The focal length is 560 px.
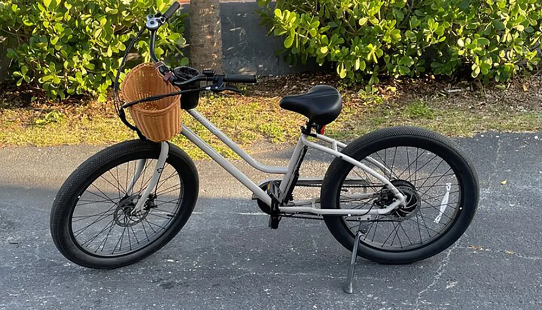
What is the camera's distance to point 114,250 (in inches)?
131

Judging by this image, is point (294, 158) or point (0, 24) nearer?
point (294, 158)

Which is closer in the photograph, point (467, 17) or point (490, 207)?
point (490, 207)

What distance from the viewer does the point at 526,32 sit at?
5.42 metres

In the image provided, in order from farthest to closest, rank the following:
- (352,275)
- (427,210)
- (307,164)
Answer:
(307,164), (427,210), (352,275)

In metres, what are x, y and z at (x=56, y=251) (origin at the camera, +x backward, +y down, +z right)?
(-3.42, 0.59, -1.31)

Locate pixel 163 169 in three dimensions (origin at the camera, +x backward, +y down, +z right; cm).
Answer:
(-313, 8, -60)

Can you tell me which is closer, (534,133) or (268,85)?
(534,133)

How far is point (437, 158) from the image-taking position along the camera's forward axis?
13.6 ft

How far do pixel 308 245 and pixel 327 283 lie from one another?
1.26 ft

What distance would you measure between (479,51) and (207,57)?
268 cm

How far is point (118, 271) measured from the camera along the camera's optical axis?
3215 mm

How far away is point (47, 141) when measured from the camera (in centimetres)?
496

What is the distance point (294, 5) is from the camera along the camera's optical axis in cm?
559

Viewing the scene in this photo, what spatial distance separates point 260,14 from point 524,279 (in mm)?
3744

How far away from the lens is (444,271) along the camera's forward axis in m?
3.16

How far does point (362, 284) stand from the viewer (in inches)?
121

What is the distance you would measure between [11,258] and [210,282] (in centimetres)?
125

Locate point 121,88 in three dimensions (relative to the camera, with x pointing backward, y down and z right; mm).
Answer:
(-2752, -329, -737)

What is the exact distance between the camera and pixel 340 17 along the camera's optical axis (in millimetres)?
5316

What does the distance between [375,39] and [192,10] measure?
72.1 inches

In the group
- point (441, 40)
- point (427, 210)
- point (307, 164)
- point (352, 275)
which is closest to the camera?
point (352, 275)

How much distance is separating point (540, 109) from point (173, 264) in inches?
155
